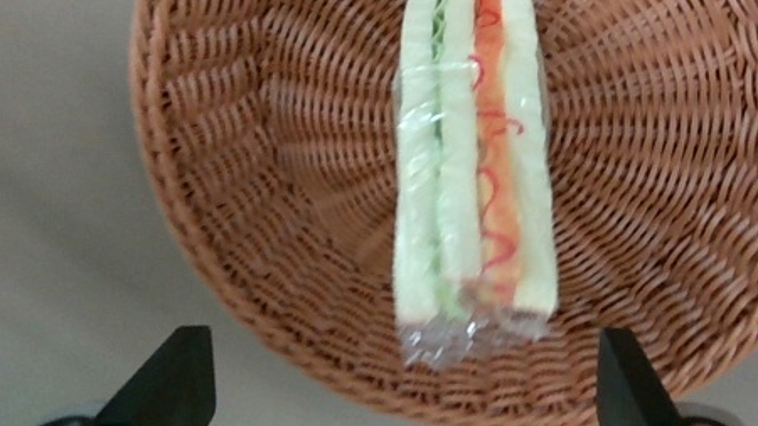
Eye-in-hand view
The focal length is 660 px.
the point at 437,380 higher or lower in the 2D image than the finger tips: lower
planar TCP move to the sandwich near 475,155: right by 1.8 centimetres; up by 3.5 centimetres
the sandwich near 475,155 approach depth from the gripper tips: 5.6 centimetres
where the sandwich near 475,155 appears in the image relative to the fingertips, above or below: above
